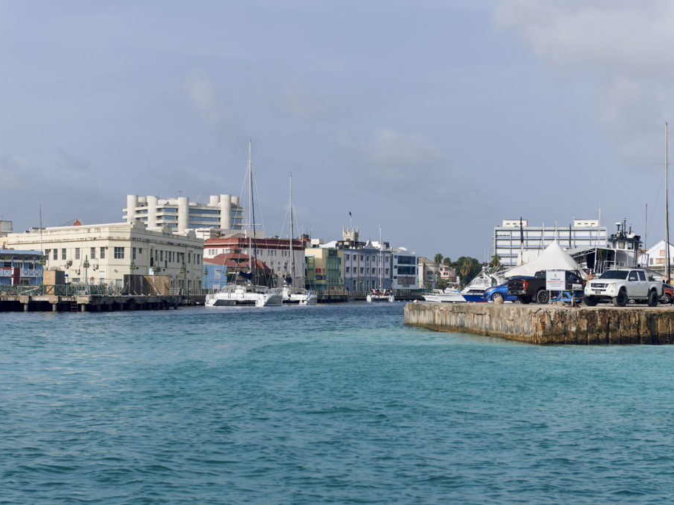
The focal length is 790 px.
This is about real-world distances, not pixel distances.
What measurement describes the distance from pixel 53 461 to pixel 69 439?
1882 mm

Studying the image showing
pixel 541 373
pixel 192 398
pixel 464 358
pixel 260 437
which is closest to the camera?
pixel 260 437

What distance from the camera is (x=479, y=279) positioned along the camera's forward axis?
74.9m

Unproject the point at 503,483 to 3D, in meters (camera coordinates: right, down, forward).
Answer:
(2.75, 3.81, 13.01)

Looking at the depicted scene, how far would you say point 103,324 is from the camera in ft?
203

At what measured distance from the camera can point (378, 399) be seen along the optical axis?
69.9 ft

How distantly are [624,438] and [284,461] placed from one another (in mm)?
7140

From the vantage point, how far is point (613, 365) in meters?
28.3

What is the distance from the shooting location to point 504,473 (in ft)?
44.6

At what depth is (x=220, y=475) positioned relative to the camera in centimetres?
1348

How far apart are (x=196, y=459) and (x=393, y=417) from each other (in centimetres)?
571

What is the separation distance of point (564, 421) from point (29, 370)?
19.3m

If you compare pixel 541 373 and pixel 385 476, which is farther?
pixel 541 373

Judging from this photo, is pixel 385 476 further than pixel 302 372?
No

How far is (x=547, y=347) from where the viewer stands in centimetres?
3470

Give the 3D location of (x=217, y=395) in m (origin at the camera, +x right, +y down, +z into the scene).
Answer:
(-3.40, 4.08, 22.45)

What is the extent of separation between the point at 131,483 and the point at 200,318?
63.2 meters

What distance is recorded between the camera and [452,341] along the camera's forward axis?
4037 centimetres

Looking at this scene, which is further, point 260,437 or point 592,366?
point 592,366

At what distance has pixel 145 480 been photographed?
1309cm

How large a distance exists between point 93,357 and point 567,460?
24.1 metres

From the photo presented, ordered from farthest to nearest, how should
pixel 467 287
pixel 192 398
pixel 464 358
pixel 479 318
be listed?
pixel 467 287, pixel 479 318, pixel 464 358, pixel 192 398

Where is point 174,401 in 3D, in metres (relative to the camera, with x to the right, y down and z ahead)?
(-4.38, 4.04, 21.26)
